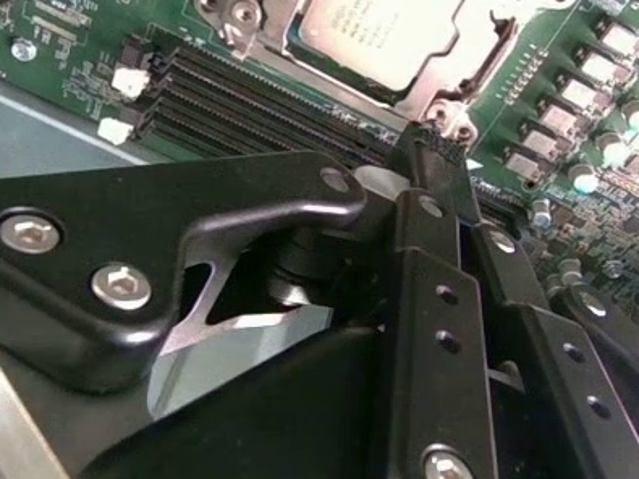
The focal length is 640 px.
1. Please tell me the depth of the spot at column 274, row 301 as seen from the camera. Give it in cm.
The camera is 11 cm from the spot at column 274, row 301.
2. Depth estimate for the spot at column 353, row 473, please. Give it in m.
0.07 m from the camera.
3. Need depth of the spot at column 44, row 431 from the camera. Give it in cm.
About 7 cm from the camera.
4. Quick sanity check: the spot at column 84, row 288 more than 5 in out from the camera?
No
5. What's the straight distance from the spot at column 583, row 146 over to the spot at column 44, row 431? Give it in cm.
approx 19 cm
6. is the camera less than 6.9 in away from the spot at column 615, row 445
Yes
